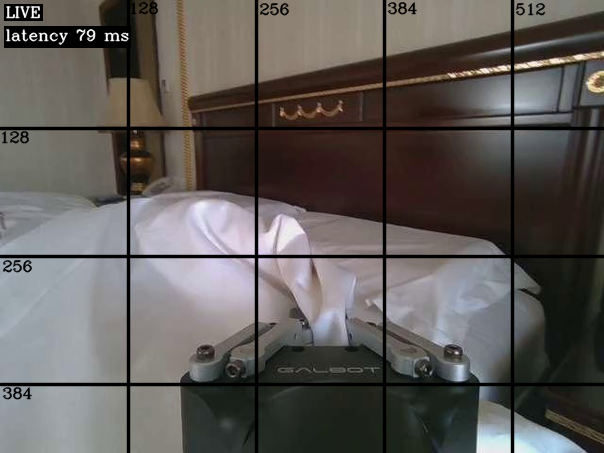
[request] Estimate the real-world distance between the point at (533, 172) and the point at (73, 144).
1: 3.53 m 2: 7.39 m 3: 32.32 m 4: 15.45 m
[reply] 1
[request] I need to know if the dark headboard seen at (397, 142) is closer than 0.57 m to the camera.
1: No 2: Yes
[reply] 1
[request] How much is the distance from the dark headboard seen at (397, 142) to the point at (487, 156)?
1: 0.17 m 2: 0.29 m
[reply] 2
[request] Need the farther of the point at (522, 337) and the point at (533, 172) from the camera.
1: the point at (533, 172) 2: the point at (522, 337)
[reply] 1
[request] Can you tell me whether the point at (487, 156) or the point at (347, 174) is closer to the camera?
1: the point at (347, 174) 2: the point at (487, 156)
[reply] 2
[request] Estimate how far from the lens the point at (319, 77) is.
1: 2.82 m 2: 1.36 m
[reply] 2
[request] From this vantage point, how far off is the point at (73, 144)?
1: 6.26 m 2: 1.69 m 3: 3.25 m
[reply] 3
